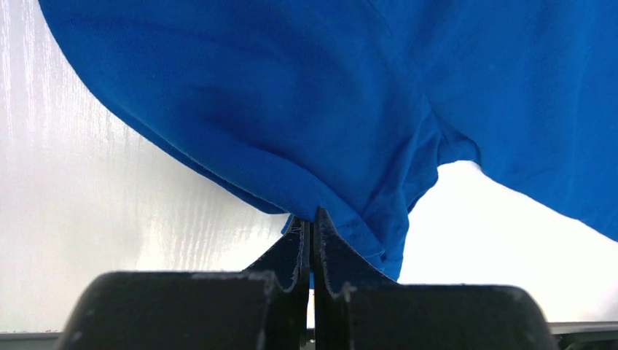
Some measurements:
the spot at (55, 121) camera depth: 12.0 centimetres
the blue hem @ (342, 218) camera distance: 17.0 centimetres
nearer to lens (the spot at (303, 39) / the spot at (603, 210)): The spot at (303, 39)
